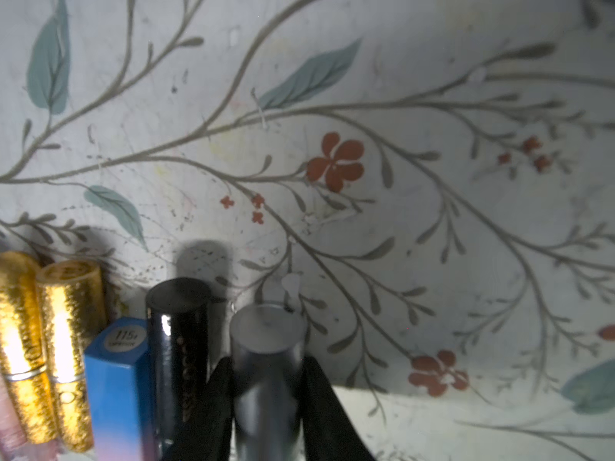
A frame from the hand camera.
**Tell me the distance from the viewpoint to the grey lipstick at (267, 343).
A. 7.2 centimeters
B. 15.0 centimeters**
A. 7.2 centimeters

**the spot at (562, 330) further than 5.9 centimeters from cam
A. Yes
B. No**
A. Yes

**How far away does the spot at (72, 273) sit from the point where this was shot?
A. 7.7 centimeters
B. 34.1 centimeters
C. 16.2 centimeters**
A. 7.7 centimeters

